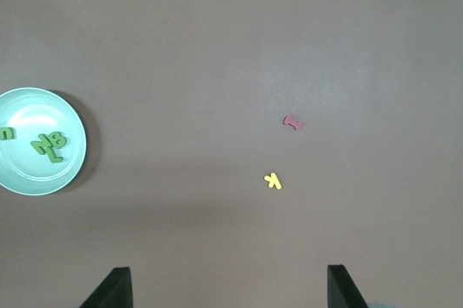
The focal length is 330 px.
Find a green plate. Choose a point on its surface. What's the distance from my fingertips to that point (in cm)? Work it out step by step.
Where the fingertips would meet: pixel (230, 270), depth ≈ 16.4 cm
Green plate: pixel (33, 111), depth ≈ 58.2 cm
Ahead = object depth − fingertip depth = 58.2 − 16.4 = 41.8 cm
Right of the fingertips ≈ -37.7 cm
Down from the fingertips ≈ -12.7 cm
Total distance = √(ahead² + right² + down²) = √(41.8² + (-37.7)² + (-12.7)²) = 57.7 cm
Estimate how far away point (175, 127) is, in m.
0.594
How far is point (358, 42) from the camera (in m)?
0.583
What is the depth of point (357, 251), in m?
0.623
